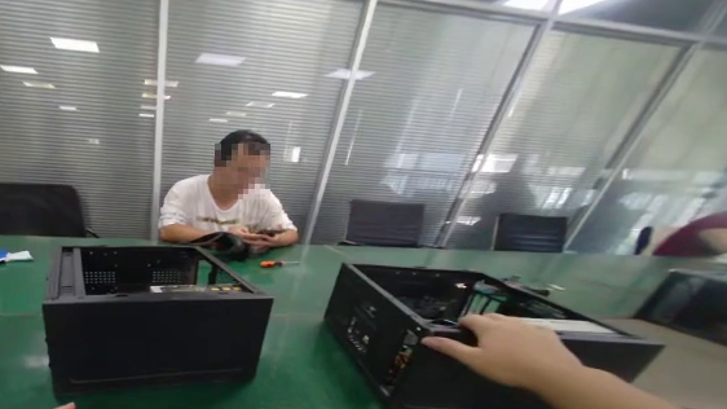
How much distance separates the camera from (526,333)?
1.551ft

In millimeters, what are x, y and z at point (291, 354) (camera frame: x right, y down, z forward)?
(-95, 318, 649)

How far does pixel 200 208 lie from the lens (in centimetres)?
161.8

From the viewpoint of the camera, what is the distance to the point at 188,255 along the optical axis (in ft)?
2.555

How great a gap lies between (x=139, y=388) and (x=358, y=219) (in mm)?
2260

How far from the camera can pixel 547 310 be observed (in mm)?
755

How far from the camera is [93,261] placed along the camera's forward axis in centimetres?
67.2

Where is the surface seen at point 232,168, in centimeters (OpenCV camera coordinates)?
(-43.0, -18.6, 147.9)

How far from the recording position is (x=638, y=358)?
22.62 inches

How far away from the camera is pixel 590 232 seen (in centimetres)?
643.5

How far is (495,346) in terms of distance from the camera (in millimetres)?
443

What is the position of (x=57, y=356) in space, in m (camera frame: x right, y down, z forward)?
(-0.330, 0.206, 0.347)

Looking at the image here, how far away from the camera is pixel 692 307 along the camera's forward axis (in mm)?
1317

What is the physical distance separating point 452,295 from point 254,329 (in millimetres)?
499
